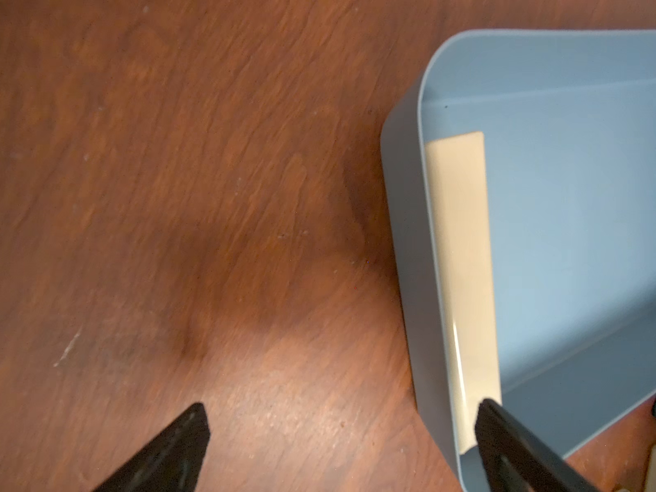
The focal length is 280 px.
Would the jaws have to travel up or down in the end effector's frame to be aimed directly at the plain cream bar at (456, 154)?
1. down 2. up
2.
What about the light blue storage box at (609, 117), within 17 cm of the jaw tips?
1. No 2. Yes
1.
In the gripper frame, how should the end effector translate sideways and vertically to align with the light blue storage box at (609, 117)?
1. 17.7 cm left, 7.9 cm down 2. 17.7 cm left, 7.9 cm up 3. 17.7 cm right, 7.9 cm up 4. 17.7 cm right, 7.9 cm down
3.
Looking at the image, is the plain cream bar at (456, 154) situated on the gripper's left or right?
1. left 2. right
2.
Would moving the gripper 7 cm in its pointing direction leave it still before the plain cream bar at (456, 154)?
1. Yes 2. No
2.
